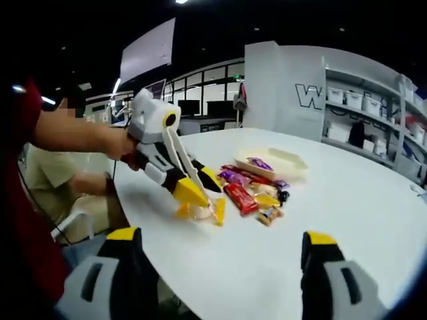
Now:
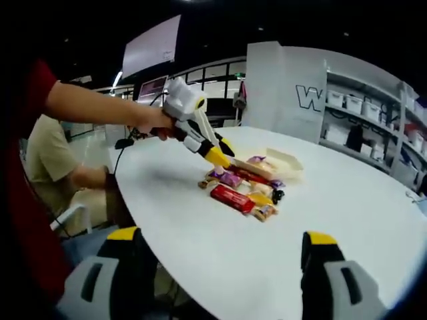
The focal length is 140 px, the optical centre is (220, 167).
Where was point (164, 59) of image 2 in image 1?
[161, 63]
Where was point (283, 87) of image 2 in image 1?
[283, 87]
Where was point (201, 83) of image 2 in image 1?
[201, 87]
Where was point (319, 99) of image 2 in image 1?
[319, 97]
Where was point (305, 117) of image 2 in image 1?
[306, 115]
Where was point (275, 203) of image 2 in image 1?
[280, 205]
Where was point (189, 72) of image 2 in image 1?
[187, 76]
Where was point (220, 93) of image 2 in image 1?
[220, 96]
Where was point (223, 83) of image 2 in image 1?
[223, 85]
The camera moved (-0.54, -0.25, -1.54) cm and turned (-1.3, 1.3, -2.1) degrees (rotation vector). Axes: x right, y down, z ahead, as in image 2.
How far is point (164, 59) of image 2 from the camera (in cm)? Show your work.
Same point in image 1: (161, 63)
Lens distortion: too large to triangulate
Depth ≈ 53.1 cm
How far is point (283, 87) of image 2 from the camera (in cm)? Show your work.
Same point in image 1: (283, 87)
Lens distortion: too large to triangulate
Depth ≈ 210.1 cm
